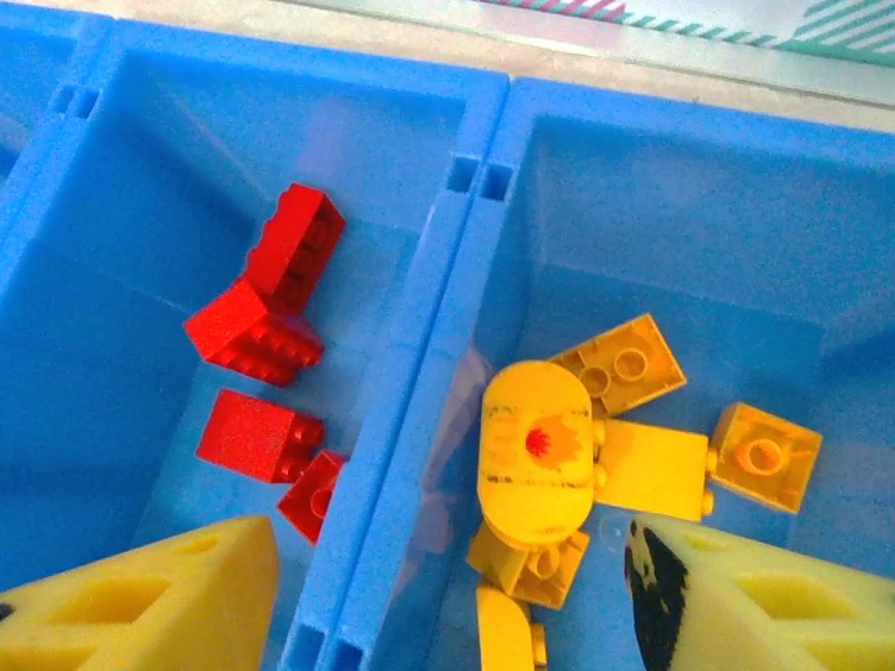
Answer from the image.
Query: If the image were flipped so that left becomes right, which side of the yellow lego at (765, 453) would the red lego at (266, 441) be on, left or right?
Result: right
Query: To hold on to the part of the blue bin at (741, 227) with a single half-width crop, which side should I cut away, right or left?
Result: left
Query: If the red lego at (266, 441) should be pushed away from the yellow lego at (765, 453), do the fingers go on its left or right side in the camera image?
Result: right
